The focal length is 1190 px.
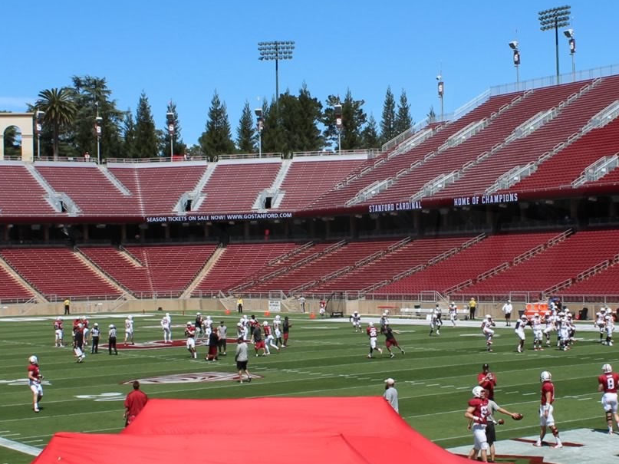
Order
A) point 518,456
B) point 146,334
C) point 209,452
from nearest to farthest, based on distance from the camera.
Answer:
point 209,452, point 518,456, point 146,334

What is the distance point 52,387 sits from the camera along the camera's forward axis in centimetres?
3417

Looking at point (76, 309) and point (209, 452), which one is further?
point (76, 309)

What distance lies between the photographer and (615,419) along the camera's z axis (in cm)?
2363

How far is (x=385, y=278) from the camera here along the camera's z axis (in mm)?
71263

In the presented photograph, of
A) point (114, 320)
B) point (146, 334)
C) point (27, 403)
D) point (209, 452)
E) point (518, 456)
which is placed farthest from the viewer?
point (114, 320)

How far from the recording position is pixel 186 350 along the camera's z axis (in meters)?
46.7

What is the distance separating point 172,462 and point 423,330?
4292 centimetres

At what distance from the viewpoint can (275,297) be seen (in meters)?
73.5

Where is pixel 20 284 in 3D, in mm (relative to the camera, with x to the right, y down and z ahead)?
(-18993, 3489, 80098)

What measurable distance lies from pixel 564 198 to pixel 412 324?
1881cm

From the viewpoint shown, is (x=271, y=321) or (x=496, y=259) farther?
(x=496, y=259)

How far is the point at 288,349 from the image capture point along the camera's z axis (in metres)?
45.1

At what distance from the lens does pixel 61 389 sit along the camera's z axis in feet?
111

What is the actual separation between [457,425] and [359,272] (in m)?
49.1

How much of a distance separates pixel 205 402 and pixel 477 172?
67.6 metres

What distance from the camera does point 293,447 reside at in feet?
35.1

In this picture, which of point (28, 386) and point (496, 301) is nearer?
point (28, 386)

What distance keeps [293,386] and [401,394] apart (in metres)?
3.48

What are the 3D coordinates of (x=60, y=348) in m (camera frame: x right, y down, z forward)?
(-9.97, 4.69, 48.73)

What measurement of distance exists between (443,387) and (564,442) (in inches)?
367

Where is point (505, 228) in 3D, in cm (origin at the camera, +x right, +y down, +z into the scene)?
(1251, -19, 7485)

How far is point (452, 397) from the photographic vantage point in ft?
97.7
